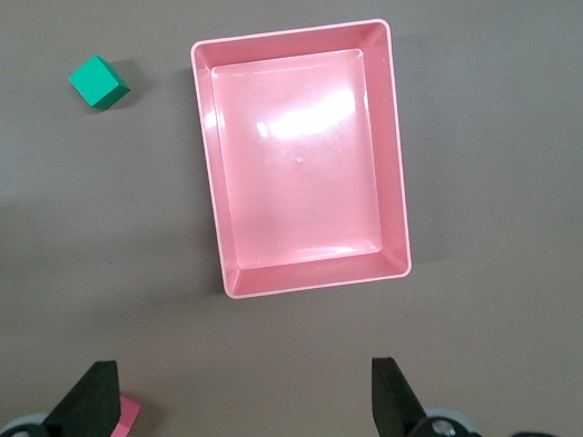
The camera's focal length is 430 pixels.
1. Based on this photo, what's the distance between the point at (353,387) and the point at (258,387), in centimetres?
about 14.8 centimetres
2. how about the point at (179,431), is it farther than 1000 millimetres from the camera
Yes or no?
no
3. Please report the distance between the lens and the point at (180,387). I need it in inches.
about 26.3 inches
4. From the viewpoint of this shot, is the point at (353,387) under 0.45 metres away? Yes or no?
no
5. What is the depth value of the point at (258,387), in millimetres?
about 675 millimetres
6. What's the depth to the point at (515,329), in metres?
about 0.682 metres
